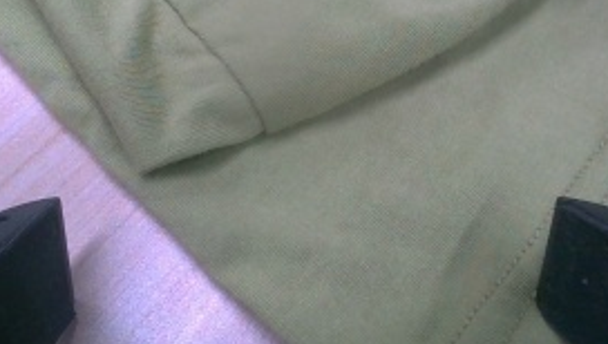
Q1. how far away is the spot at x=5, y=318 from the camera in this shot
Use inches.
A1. It's about 2.5 in away.

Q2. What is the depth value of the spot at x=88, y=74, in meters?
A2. Somewhere near 0.111 m.

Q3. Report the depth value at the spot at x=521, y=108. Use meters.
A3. 0.127 m from the camera.

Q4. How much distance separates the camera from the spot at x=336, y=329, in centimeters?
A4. The spot at x=336, y=329 sits about 9.5 cm away.

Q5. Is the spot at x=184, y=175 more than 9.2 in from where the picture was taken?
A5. No

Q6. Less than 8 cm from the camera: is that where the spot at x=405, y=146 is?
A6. No

